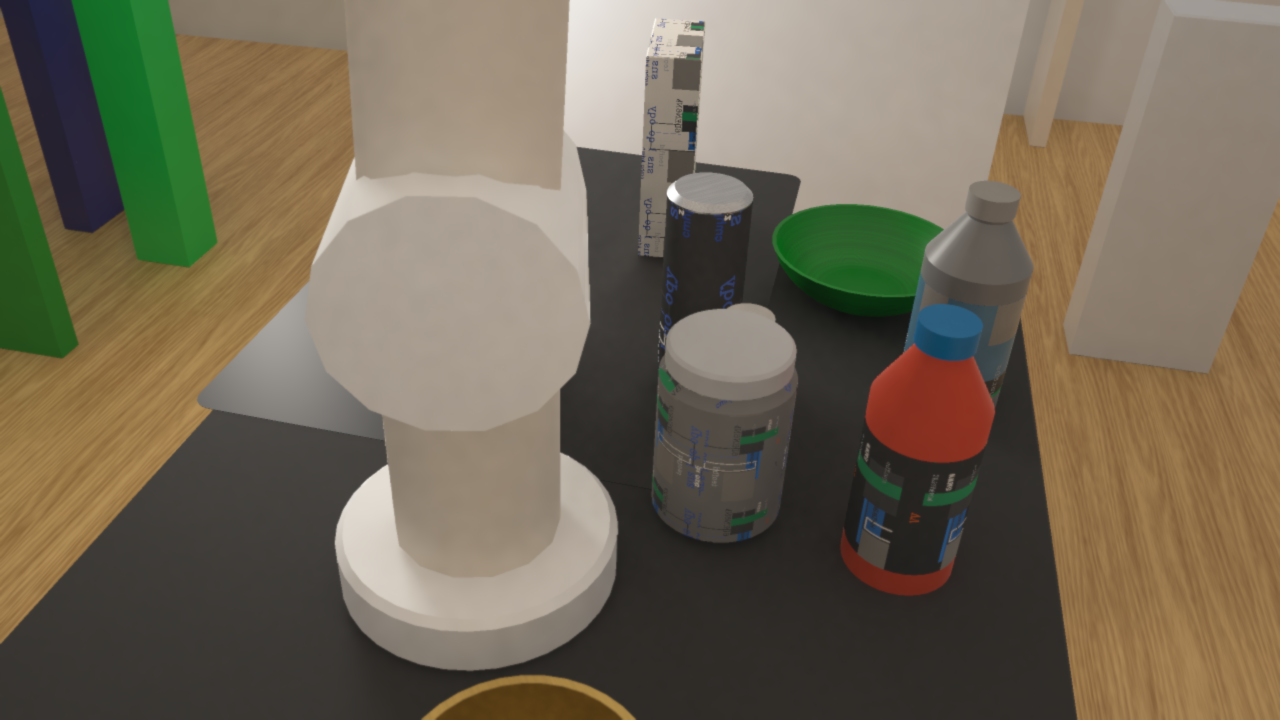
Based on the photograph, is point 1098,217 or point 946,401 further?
point 1098,217

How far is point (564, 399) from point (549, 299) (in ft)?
0.958

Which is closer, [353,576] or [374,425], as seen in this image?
[353,576]

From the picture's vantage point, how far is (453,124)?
39.8 centimetres

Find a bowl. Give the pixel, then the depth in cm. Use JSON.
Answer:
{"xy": [855, 256], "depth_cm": 87.0}

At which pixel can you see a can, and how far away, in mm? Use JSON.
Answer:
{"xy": [703, 247], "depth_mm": 664}

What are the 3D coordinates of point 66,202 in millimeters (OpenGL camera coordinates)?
(-1287, 353, -2451)

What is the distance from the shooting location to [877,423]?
537mm

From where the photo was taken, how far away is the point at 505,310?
0.424 m

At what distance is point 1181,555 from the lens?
174.7 cm

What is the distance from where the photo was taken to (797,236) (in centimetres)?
85.6

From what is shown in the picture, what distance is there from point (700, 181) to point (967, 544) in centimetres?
26.7

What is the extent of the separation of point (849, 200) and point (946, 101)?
0.153 meters

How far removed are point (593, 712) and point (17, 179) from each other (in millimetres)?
1926

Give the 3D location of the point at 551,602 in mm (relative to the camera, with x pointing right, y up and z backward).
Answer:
(-42, -115, -520)

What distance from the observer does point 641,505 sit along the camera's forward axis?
2.063 feet

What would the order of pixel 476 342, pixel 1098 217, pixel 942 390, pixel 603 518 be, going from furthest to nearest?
pixel 1098 217 → pixel 603 518 → pixel 942 390 → pixel 476 342

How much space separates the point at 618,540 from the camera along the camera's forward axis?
1.983 ft

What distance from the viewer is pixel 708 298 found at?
2.245 feet
